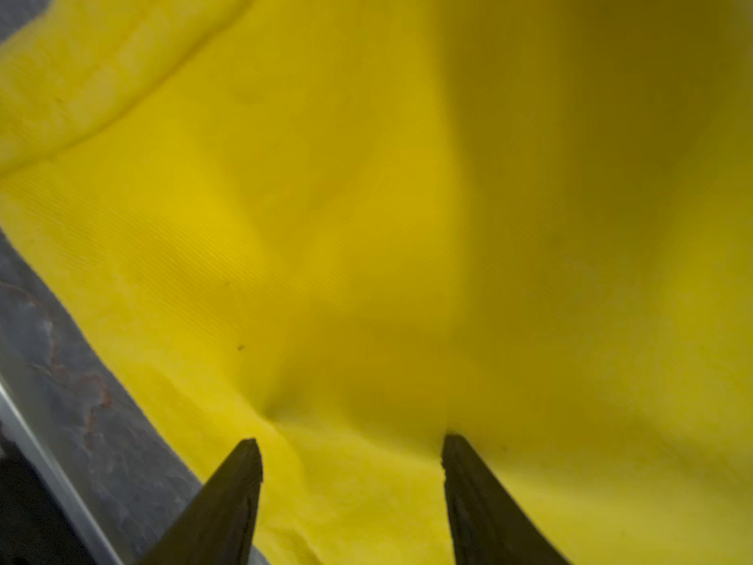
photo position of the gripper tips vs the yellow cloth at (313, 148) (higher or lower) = lower
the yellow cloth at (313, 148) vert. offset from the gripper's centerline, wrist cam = 78 millimeters up
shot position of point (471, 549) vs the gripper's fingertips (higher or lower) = lower
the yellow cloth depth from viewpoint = 87 millimeters
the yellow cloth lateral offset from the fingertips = 7 millimeters left
